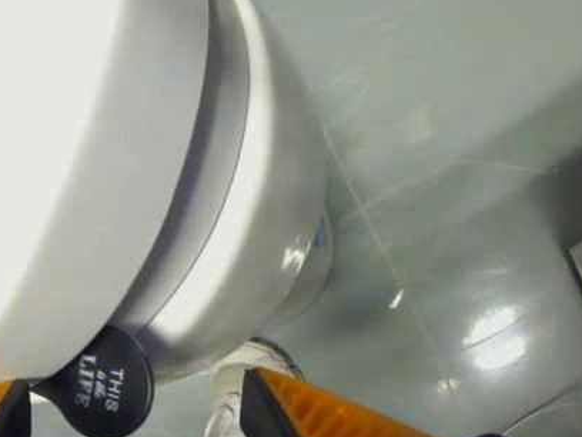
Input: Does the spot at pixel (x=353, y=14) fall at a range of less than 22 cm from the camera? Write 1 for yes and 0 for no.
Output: 0
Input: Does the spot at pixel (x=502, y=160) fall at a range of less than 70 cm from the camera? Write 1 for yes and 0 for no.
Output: 1
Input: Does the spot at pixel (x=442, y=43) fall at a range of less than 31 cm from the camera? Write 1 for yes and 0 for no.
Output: 0
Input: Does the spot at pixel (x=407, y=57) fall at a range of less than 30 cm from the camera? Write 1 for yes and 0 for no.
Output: 0
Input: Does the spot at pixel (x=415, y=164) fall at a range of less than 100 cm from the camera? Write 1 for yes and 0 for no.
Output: 1
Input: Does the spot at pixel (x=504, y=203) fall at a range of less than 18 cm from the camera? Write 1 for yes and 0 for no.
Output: 0
